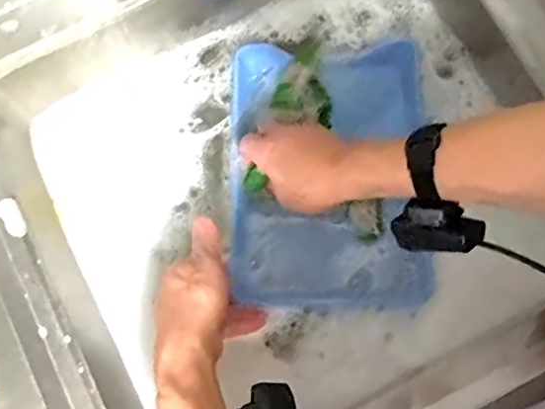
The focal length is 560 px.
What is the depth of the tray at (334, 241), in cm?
59.5
